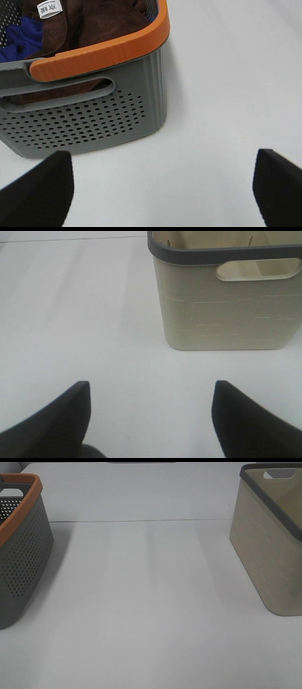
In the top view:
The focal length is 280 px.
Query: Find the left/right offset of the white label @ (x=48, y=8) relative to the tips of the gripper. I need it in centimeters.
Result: Left 16.1 centimeters.
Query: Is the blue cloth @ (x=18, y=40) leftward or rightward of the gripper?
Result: Left.
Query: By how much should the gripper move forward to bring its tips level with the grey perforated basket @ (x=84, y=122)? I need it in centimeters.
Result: Approximately 21.3 centimeters.
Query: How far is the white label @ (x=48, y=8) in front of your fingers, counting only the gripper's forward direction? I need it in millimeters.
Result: Approximately 332 millimeters.
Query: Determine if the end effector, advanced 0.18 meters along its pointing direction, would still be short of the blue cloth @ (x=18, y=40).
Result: Yes.
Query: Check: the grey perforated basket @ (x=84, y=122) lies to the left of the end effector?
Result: Yes.
